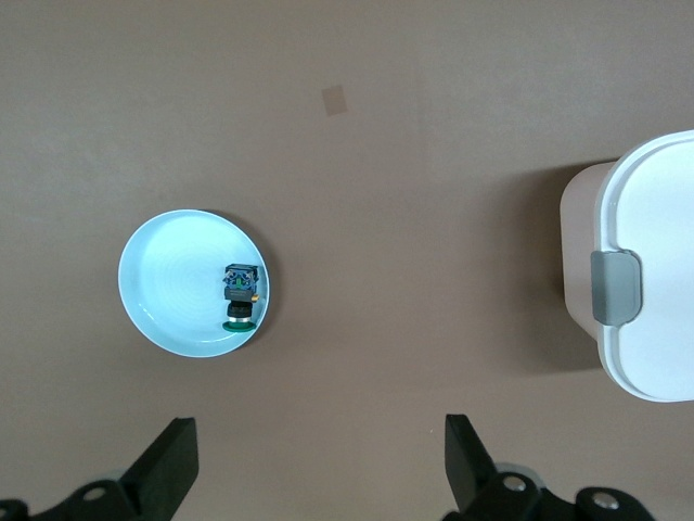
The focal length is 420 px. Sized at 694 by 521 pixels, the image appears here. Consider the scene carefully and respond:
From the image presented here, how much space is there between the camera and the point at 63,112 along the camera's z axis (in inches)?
19.36

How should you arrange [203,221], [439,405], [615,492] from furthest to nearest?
1. [439,405]
2. [203,221]
3. [615,492]

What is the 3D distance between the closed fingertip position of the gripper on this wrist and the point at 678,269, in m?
0.34

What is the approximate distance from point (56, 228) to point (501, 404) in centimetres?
60.8

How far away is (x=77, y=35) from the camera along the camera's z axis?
1.556 feet

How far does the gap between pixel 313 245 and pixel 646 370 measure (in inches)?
14.13

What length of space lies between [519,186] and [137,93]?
45.8 cm

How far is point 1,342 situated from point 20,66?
349mm

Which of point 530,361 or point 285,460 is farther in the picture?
point 285,460

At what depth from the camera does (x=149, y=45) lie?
0.47 m

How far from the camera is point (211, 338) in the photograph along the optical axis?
1.767ft

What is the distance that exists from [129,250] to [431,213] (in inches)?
14.43

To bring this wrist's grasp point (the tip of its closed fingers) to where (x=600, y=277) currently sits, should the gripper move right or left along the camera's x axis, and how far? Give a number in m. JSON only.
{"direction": "right", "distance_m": 0.226}

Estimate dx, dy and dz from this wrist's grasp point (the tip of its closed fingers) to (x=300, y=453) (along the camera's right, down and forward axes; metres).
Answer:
(-0.057, 0.194, 0.407)

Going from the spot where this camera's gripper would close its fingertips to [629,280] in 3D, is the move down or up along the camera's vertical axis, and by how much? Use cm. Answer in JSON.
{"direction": "up", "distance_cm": 4.9}

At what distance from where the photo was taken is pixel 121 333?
546 millimetres

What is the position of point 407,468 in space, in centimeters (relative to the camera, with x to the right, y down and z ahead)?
(7.7, 27.6, 57.0)

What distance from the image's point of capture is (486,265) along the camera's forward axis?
50.9 cm

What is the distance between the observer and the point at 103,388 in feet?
1.85

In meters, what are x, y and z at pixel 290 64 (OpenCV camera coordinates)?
(-0.068, -0.226, 0.472)

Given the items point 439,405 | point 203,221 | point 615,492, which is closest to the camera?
point 615,492

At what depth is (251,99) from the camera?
0.48m

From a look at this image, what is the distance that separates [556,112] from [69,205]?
0.59 m

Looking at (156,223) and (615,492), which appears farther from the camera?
(156,223)

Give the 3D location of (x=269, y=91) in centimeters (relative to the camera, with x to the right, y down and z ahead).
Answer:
(-9.2, -19.8, 47.8)

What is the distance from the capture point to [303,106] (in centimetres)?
48.0

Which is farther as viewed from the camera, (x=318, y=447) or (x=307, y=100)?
(x=318, y=447)
